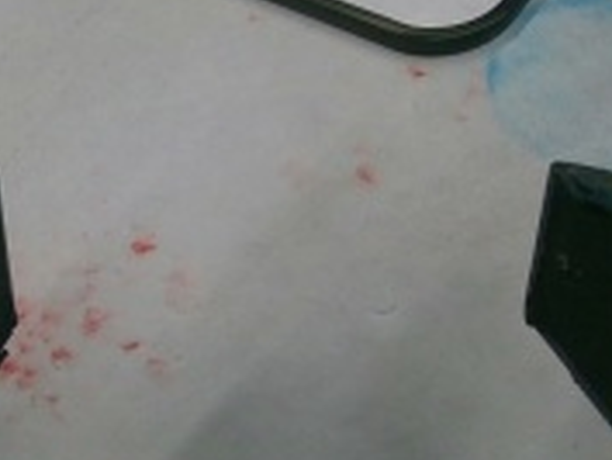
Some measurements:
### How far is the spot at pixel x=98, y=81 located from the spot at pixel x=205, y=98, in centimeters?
About 2.7 cm apart.

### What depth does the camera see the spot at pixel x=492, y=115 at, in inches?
Around 6.1 in.

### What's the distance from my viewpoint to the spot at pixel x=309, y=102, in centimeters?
Maybe 16.2 cm.

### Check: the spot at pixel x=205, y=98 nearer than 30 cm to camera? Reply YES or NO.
YES

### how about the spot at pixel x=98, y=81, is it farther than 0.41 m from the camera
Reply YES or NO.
NO

